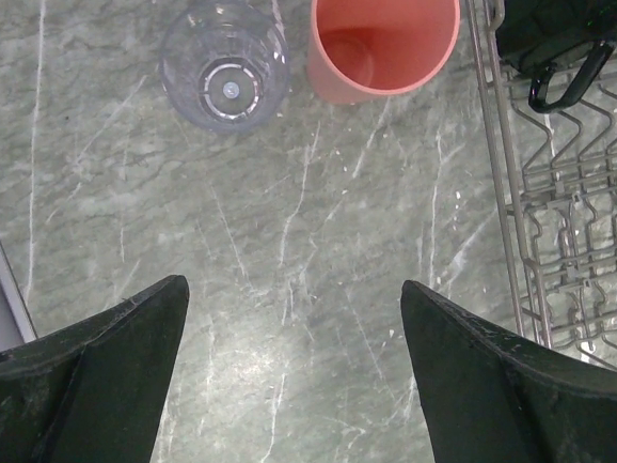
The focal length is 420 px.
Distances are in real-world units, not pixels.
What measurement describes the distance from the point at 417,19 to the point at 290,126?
134mm

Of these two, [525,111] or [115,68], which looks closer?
[115,68]

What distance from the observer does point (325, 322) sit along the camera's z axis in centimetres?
39.4

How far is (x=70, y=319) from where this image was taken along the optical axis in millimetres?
363

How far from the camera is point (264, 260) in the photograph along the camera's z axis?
37.8 cm

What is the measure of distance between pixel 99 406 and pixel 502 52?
40.1 cm

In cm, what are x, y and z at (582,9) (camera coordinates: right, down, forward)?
(18.4, -14.9, 28.4)

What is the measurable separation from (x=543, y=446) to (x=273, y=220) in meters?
0.321

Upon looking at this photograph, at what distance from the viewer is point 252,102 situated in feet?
1.171

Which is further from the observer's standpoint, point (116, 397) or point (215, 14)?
point (215, 14)

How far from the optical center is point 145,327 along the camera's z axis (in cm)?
10.9

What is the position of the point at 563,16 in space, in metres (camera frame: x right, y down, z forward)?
(0.179, -0.151, 0.297)

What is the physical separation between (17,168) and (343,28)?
11.54 inches

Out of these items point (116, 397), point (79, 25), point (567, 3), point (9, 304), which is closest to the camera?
point (116, 397)

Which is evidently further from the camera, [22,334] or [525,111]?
[525,111]

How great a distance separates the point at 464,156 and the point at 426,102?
0.062 m

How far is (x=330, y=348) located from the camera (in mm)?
399

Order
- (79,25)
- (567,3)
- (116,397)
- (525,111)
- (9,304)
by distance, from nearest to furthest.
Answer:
(116,397), (567,3), (79,25), (9,304), (525,111)

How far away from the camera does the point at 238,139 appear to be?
0.361 m

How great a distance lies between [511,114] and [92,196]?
38.3cm

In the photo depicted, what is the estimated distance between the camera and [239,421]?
39.7 centimetres

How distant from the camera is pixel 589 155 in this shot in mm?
406

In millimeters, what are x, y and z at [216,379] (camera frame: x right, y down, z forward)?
(-87, 138, 388)
